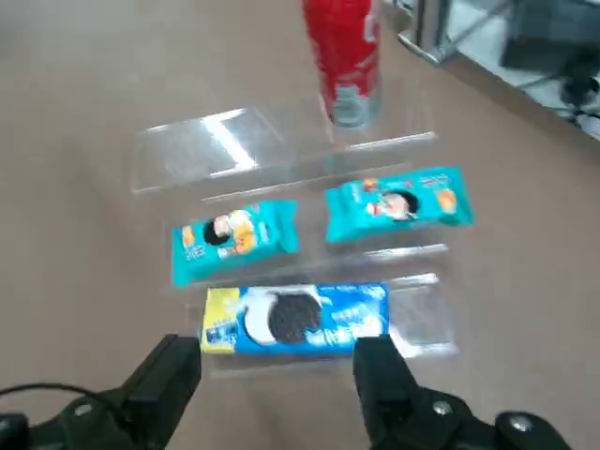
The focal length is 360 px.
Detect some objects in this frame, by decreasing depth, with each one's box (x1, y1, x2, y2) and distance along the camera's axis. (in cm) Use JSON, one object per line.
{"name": "clear plastic tray", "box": [160, 164, 448, 286], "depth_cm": 46.6}
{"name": "clear plastic tray", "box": [187, 261, 458, 378], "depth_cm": 39.0}
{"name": "teal snack package", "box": [172, 201, 299, 287], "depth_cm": 33.4}
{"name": "blue cookie package", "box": [199, 283, 389, 354], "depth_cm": 32.8}
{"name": "blue cookie package", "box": [325, 167, 474, 243], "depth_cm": 31.0}
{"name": "red soda can", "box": [303, 0, 382, 128], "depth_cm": 24.0}

